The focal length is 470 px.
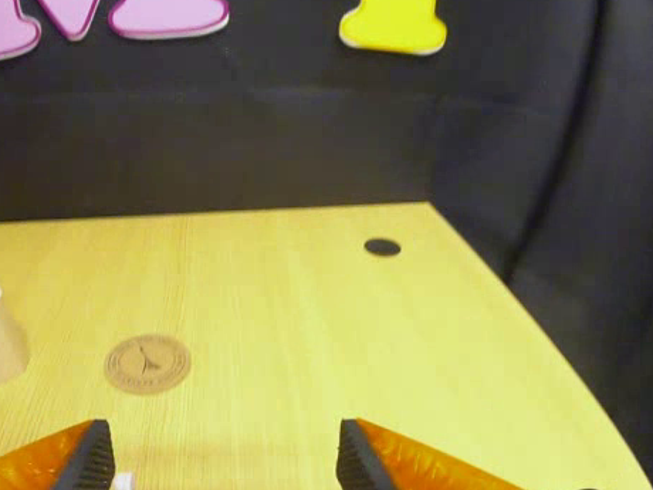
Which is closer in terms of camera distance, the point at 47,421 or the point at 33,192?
the point at 47,421

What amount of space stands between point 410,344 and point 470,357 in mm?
67

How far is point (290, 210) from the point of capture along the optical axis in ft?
2.37

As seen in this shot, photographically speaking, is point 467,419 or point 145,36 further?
point 145,36

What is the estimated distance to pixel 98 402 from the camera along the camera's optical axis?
0.36m

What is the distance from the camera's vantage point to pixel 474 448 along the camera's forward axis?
0.34m

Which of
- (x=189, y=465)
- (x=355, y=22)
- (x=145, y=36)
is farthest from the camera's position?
(x=355, y=22)

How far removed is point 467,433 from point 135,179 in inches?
22.17

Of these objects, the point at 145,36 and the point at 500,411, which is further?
the point at 145,36

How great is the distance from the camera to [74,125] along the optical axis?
1.741 ft

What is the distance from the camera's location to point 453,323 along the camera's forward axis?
500 mm

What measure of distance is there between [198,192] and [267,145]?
0.13 metres

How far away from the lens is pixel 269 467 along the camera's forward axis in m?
0.32

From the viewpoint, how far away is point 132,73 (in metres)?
0.51

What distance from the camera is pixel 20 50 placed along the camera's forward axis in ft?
1.42

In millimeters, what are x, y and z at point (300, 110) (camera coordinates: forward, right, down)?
(611, -30, -212)

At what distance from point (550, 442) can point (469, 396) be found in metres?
0.10

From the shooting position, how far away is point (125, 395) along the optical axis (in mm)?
373

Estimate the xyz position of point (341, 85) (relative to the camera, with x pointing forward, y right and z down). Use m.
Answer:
(0.602, 0.030, -0.248)

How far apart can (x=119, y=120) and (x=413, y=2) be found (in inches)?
17.84

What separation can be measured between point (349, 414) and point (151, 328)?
0.24 metres

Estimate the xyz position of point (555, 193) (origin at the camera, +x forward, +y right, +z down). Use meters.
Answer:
(0.775, 0.437, -0.100)

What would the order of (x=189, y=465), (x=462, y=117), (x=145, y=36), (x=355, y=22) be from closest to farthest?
(x=189, y=465), (x=145, y=36), (x=355, y=22), (x=462, y=117)
